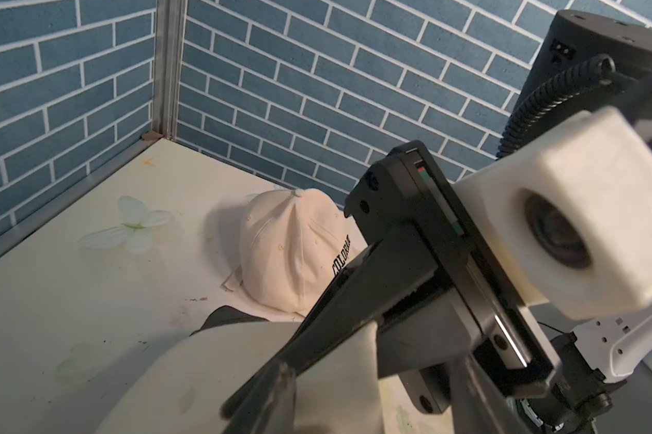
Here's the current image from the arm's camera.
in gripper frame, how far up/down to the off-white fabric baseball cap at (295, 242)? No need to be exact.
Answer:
Down 22 centimeters.
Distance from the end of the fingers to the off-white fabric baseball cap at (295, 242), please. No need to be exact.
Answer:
41 centimeters.
